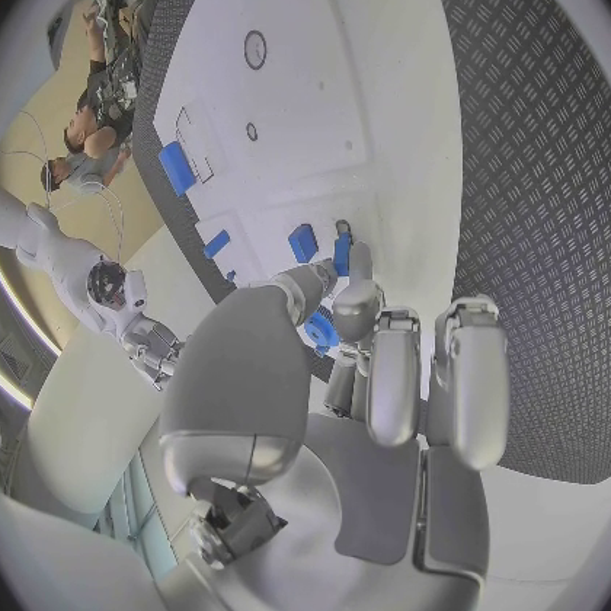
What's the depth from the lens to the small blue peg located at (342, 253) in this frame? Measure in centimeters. 12.8 cm
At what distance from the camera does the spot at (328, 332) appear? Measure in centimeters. 22.6 cm
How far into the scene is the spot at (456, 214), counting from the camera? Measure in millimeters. 85 mm
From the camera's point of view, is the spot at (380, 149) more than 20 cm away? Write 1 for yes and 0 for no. 0
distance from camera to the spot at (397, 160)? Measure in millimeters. 90 mm
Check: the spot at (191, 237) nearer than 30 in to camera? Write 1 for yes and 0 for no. 1
